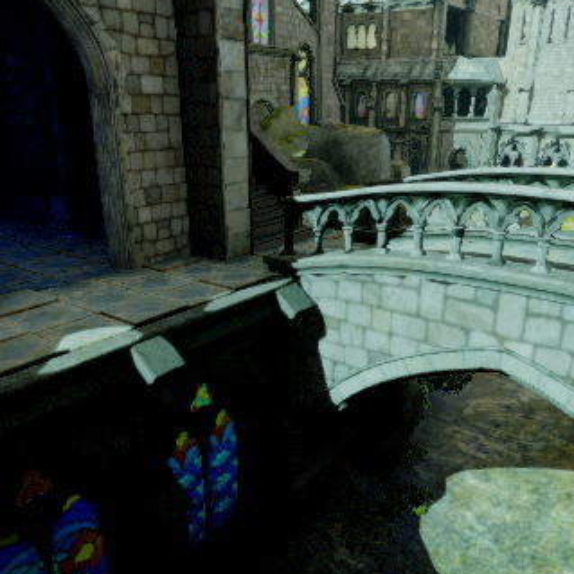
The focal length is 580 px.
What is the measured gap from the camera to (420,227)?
9477mm

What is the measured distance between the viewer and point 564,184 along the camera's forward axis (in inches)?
425

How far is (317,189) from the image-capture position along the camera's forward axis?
17638 millimetres

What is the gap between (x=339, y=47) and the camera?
4867cm

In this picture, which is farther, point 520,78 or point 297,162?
point 520,78

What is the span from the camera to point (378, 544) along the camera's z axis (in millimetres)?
12159

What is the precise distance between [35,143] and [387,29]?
37.2 meters

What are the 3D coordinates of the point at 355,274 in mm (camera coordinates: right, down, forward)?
(1238, -205, 10261)

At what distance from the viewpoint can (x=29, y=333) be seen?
27.1 feet

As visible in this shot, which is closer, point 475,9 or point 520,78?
point 520,78

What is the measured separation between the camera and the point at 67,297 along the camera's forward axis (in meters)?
9.85

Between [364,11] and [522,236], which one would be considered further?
[364,11]

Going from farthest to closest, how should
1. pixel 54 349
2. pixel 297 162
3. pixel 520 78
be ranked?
pixel 520 78 > pixel 297 162 > pixel 54 349

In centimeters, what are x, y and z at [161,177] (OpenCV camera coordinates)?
(-245, -213, 1165)

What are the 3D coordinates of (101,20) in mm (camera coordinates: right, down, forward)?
(-3068, -4415, 10131)

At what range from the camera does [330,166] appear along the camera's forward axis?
1841cm

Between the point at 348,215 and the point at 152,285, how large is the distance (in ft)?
12.2

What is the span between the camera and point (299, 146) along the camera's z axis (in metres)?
35.3

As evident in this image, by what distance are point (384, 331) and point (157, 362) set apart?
411 centimetres

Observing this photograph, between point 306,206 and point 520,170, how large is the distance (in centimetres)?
423

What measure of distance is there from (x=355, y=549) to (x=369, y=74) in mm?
41625

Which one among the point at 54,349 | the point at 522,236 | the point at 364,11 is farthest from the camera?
the point at 364,11

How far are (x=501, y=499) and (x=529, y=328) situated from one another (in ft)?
23.5
